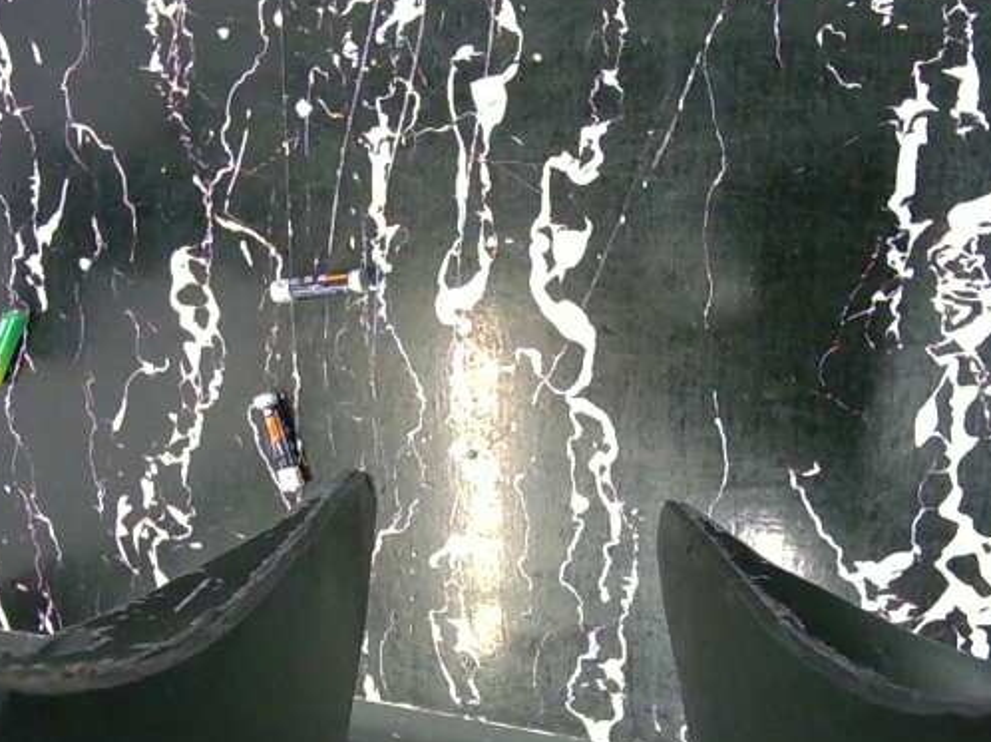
Operator: Robot, how far are your fingertips from the green battery at pixel (4, 345)? Reply in plain English.
Robot: The Euclidean distance from the gripper fingertips to the green battery at pixel (4, 345) is 13.5 inches.
Operator: Robot, how far are your fingertips from the dark battery at pixel (279, 440)? Reply in plain English.
Robot: The Euclidean distance from the gripper fingertips to the dark battery at pixel (279, 440) is 8.4 inches.
